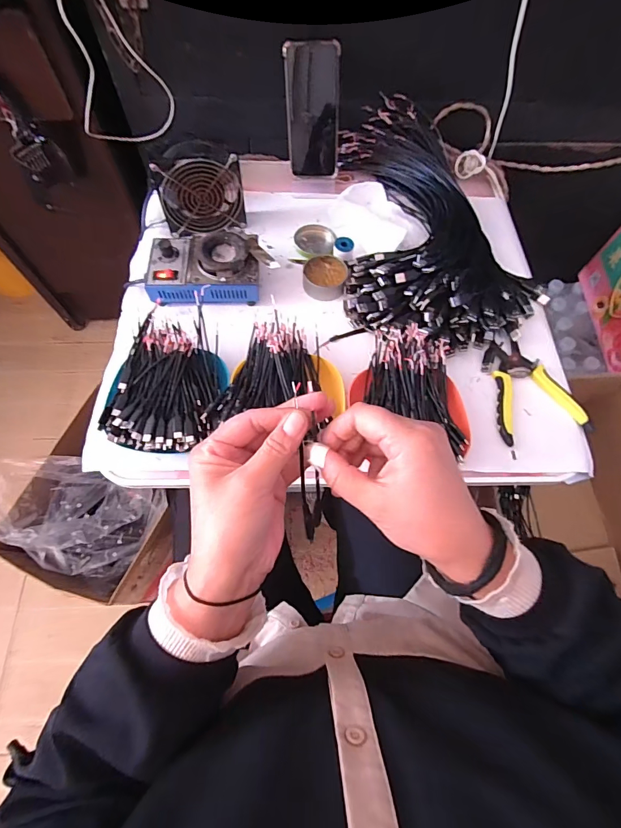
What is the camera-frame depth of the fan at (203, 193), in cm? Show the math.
Edge pixels: (153, 187), (242, 187)
Real span parallel to the image plane ~ 13.0 cm
Span in pixels = 242 - 153 = 89 px
Focal length ~ 390 px
Depth = focal length * real span / span in pixels = 390 * 13.0 / 89 = 57.0 cm
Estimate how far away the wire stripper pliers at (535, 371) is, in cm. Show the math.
Edge pixels: (486, 350), (514, 444)
Real span parallel to the image plane ~ 12.8 cm
Span in pixels = sqrt((514 - 486)**2 + (444 - 350)**2) = 98 px
Depth = focal length * real span / span in pixels = 390 * 12.8 / 98 = 50.9 cm
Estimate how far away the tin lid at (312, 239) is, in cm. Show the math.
Edge pixels: (293, 237), (336, 237)
Real span parallel to the image plane ~ 6.8 cm
Span in pixels = 336 - 293 = 43 px
Depth = focal length * real span / span in pixels = 390 * 6.8 / 43 = 61.7 cm
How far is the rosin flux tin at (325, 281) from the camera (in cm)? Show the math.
Edge pixels: (302, 276), (348, 276)
Real span parallel to the image plane ~ 6.6 cm
Span in pixels = 348 - 302 = 46 px
Depth = focal length * real span / span in pixels = 390 * 6.6 / 46 = 56.0 cm
